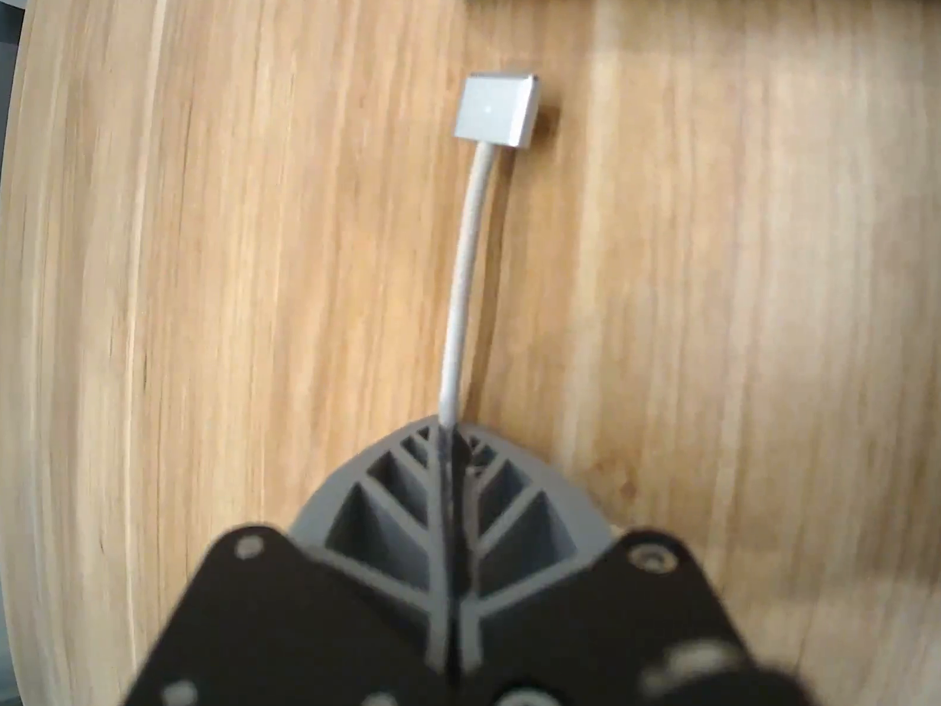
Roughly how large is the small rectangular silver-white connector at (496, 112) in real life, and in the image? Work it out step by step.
True span ~ 1.3 cm
Opposite edges: (492, 142), (503, 72)
Span in the image = sqrt((503 - 492)**2 + (142 - 72)**2) = 71 px
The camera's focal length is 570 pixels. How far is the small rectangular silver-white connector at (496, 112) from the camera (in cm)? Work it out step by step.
Distance = focal length * true span / span in the image = 570 * 1.3 / 71 = 10.4 cm
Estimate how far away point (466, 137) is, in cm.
11.1
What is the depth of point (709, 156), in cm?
9.1
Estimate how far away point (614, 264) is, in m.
0.100
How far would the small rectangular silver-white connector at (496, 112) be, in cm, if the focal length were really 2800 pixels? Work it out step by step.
Distance = focal length * true span / span in the image = 2800 * 1.3 / 71 = 51.3 cm
